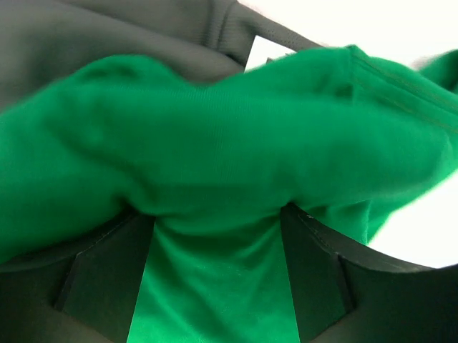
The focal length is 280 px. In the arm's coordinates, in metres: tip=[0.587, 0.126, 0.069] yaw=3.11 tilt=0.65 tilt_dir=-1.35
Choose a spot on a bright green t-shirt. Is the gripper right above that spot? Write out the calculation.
Bright green t-shirt: at (215, 143)
Where the gripper would land: (215, 207)
Error right in the image ≈ 0.009 m
Error up in the image ≈ 0.040 m
Image right, in the arm's axes = (cos(yaw), sin(yaw)) = (cos(3.11), sin(3.11)) = (-1.000, 0.032)
Image up, in the arm's axes = (-sin(yaw), cos(yaw)) = (-0.032, -1.000)
Move = error right · image right + error up · image up = 0.009 · (-1.000, 0.032) + 0.040 · (-0.032, -1.000) = (-0.010, -0.040) m
Goal = tip + move = (0.587, 0.126) + (-0.010, -0.040) = (0.577, 0.086) m
Distance to move = √((-0.010)² + (-0.040)²) = 0.041 m
Lined up (within 0.02 m)? 0.041 ≥ 0.02, so no
